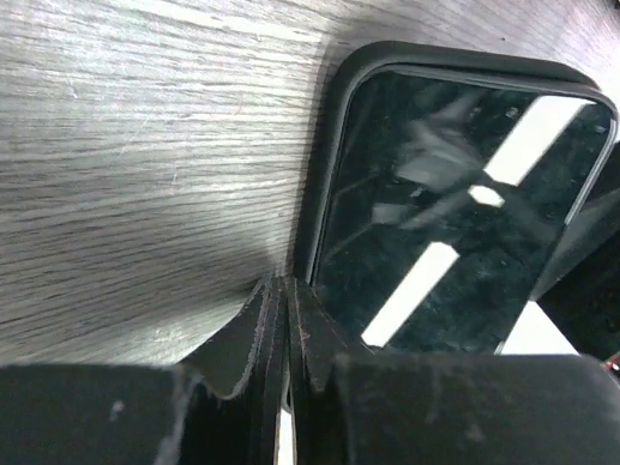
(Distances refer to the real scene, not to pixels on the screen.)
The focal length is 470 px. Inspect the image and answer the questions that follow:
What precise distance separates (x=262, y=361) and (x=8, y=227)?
1.92 inches

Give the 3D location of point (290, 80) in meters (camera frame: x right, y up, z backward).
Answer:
(-0.005, 0.036, -0.113)

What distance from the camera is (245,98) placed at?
0.341 feet

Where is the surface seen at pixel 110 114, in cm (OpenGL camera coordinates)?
(-3.5, 2.1, -8.0)

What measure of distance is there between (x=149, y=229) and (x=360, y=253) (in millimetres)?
71

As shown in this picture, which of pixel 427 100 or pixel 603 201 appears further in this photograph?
pixel 603 201

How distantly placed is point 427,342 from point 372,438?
15.6 centimetres

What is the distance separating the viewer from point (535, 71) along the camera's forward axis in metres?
0.129

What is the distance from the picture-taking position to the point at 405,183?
138 millimetres

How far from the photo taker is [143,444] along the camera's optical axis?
0.099 feet

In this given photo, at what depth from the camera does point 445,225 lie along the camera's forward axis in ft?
0.492

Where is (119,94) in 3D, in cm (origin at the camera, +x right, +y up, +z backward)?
(-3.3, 2.4, -8.0)

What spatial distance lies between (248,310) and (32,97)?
0.203ft

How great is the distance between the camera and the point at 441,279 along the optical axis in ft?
0.536

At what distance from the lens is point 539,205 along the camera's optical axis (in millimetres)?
152

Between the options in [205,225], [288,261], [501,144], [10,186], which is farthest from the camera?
[288,261]

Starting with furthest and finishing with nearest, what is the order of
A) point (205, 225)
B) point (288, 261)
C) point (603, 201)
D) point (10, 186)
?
point (603, 201) > point (288, 261) > point (205, 225) > point (10, 186)

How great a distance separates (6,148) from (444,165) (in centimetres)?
10.8

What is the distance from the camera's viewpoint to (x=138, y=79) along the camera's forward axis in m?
0.081

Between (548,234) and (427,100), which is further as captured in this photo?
(548,234)

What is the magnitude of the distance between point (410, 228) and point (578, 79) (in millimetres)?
62

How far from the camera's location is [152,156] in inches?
3.61

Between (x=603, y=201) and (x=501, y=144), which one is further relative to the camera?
(x=603, y=201)
